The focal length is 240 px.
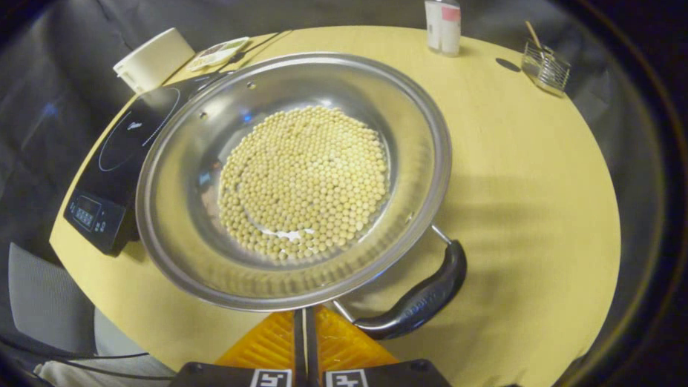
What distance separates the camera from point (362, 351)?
0.083 meters

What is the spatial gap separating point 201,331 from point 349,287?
0.590ft

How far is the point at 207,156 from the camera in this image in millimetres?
227

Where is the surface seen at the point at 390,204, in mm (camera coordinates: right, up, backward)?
(39, -10, -194)

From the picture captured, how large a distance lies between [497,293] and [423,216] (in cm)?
12.4

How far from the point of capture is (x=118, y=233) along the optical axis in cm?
17.7

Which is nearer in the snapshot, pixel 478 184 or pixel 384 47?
pixel 478 184

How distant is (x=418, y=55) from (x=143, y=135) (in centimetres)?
48.3

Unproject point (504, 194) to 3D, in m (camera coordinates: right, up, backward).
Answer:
(0.166, 0.002, -0.203)

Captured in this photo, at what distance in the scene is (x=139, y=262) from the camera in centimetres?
20.9

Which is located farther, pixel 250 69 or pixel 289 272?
pixel 250 69

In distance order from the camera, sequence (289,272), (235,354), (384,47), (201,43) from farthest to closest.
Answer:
(201,43) > (384,47) > (289,272) > (235,354)

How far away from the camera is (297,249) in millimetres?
186

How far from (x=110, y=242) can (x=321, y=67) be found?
33.4 centimetres

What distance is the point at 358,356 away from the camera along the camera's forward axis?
79mm

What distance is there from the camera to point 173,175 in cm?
19.4

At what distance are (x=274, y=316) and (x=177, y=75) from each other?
701 mm

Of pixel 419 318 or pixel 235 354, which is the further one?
pixel 419 318

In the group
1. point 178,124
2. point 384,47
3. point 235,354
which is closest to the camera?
point 235,354

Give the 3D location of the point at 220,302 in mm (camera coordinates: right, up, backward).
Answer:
(-72, -74, -114)

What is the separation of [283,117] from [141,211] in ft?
0.615

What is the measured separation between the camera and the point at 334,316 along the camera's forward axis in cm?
11.3

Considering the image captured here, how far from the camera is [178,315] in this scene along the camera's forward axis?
174 millimetres
